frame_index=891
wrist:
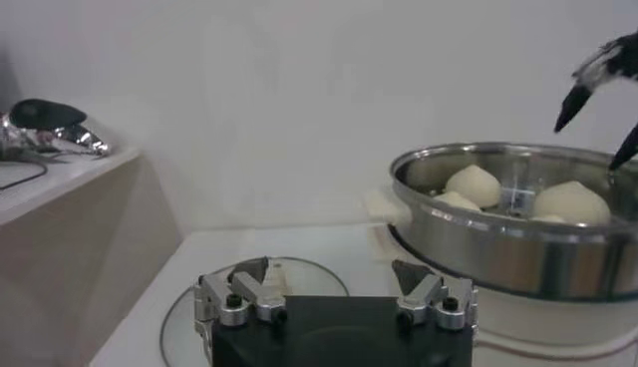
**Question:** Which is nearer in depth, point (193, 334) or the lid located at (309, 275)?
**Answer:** point (193, 334)

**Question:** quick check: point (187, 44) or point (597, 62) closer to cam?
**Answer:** point (597, 62)

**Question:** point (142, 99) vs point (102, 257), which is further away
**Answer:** point (102, 257)

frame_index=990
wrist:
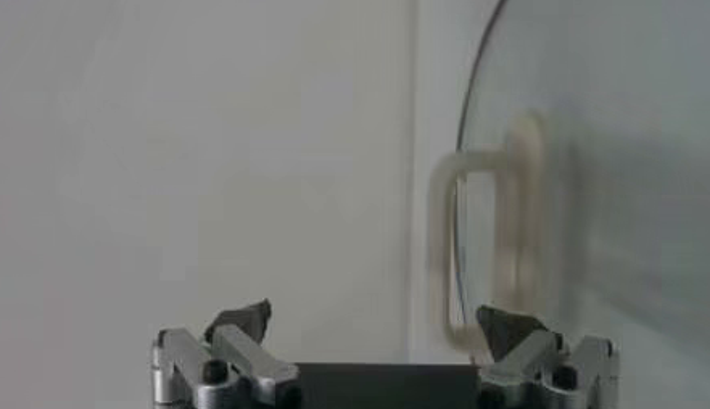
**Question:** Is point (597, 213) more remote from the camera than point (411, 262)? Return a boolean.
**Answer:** false

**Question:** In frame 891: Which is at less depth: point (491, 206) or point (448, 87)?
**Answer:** point (491, 206)

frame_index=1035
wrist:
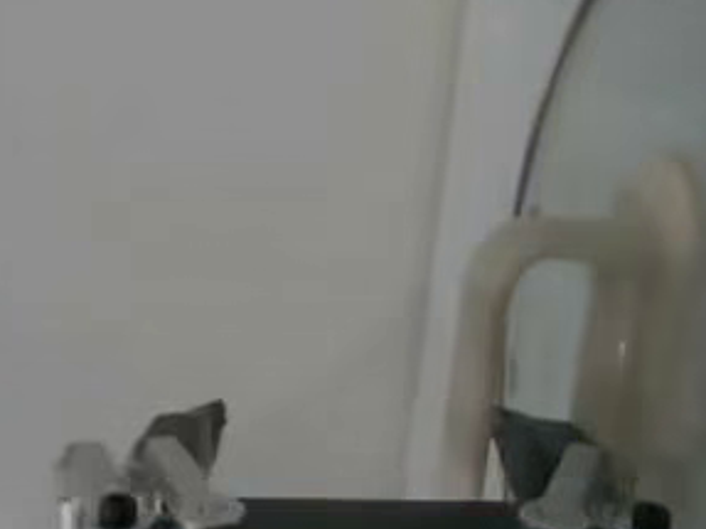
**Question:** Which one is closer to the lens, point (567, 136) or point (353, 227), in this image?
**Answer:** point (567, 136)

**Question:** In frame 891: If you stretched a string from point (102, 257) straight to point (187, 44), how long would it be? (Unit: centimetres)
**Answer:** 55.2

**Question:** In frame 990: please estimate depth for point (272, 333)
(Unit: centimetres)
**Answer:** 52.1

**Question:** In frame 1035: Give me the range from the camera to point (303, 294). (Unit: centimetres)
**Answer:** 46.1

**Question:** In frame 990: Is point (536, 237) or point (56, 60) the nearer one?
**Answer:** point (536, 237)

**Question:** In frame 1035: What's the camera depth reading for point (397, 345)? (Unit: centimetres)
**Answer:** 48.1

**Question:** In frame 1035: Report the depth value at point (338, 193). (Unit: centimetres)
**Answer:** 44.3

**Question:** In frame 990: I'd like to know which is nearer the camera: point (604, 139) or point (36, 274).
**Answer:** point (604, 139)

